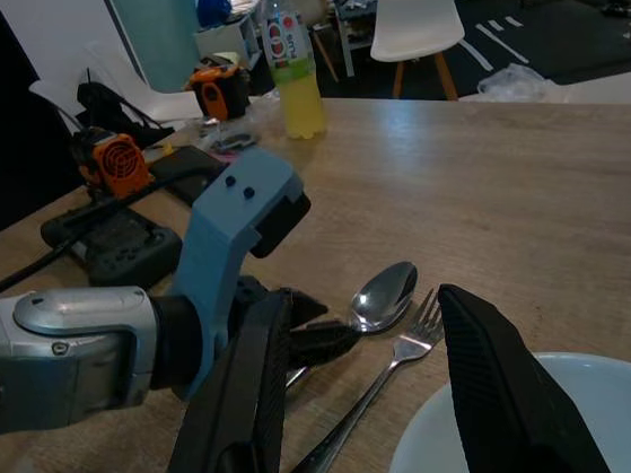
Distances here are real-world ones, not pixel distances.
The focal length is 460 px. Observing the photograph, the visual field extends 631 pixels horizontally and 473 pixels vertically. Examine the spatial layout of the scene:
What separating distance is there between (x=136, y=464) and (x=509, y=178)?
36.9 cm

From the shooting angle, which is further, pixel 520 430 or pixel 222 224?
pixel 222 224

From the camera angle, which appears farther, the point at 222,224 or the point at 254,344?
the point at 222,224

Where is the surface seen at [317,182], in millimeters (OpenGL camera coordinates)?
(4, 61, -497)

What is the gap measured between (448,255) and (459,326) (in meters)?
0.260

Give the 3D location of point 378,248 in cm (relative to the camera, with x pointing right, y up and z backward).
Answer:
(5.3, -1.0, -37.0)

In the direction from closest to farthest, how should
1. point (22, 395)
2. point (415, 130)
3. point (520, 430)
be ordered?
point (520, 430) → point (22, 395) → point (415, 130)

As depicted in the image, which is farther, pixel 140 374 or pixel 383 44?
pixel 383 44

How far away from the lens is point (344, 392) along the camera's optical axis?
0.263 m

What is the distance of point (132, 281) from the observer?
403 millimetres

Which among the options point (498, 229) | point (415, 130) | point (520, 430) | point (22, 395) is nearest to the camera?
point (520, 430)

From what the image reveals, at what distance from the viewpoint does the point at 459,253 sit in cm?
34.0

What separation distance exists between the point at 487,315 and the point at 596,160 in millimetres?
387

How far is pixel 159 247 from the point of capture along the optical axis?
16.50 inches

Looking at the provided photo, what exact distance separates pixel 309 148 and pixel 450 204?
0.239 metres

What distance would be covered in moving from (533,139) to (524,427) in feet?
1.493

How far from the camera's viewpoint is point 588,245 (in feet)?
1.026

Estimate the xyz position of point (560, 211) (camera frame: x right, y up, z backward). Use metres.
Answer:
(0.195, 0.020, -0.352)

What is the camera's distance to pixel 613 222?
326mm

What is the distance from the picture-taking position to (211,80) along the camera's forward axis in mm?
681

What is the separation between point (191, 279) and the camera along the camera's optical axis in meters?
0.229

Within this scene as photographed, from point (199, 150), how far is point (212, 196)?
0.437m

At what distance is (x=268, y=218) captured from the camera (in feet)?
0.690
